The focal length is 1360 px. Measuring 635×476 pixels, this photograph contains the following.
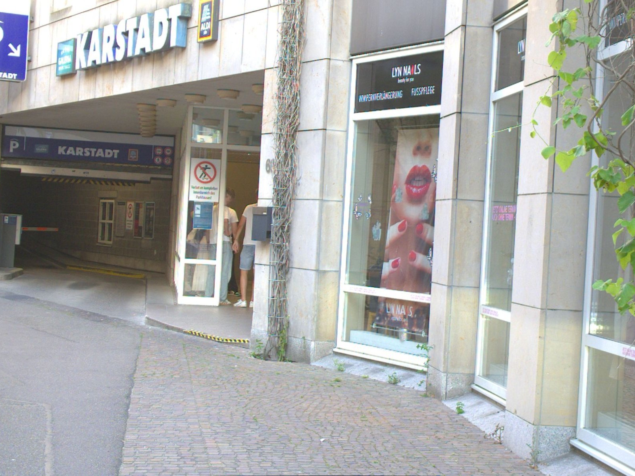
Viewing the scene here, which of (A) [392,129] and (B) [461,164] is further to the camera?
(A) [392,129]

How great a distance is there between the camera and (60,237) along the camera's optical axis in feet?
130

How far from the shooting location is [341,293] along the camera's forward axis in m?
14.5

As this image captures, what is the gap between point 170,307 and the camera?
66.9 feet

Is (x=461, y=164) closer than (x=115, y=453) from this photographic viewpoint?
No

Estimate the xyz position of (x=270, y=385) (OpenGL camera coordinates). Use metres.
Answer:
(-0.44, -1.36, -12.62)

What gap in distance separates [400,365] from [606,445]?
5.25 m

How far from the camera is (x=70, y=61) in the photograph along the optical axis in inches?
892

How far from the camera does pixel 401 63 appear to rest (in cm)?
1358

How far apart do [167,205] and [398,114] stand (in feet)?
61.7

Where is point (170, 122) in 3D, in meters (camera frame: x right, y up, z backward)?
(-2.67, 2.10, -24.81)

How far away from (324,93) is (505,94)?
3496 mm

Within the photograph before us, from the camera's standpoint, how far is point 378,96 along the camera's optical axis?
46.2 feet

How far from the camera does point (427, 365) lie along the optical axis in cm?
1306

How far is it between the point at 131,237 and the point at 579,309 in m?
26.2

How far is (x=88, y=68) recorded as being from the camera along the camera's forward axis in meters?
21.4

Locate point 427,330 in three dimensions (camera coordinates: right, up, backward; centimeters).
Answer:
(107, -90, -1325)

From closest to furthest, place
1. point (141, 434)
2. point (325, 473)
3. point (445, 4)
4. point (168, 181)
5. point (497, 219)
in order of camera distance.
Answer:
1. point (325, 473)
2. point (141, 434)
3. point (497, 219)
4. point (445, 4)
5. point (168, 181)

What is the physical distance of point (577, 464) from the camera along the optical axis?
860 cm

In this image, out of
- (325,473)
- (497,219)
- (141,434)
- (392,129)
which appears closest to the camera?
(325,473)

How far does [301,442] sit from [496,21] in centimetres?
428

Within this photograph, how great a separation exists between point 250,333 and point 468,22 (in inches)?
258

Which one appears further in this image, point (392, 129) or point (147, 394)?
point (392, 129)
